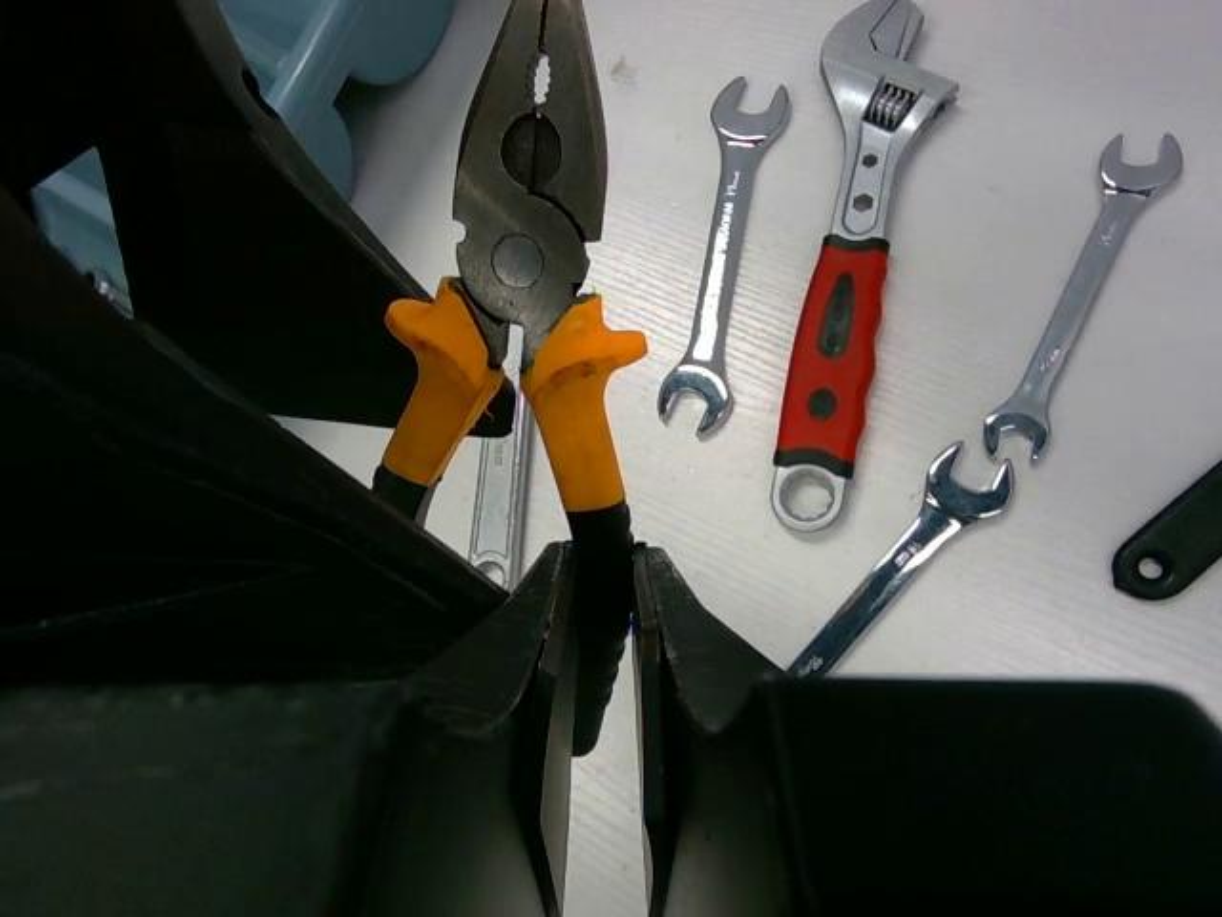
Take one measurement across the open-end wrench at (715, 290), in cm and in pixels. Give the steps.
Real size: about 14.5 cm
Endpoints: (695, 395), (750, 112)
Apparent size = sqrt((750 - 695)^2 + (395 - 112)^2) = 288 px
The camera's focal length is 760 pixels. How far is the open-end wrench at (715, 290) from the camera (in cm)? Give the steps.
Distance = focal length * real size / apparent size = 760 * 14.5 / 288 = 38.3 cm
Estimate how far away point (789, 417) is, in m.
0.32
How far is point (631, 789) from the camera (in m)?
0.33
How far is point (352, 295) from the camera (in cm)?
14.7
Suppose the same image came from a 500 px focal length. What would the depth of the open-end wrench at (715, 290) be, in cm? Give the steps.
Distance = focal length * real size / apparent size = 500 * 14.5 / 288 = 25.2 cm
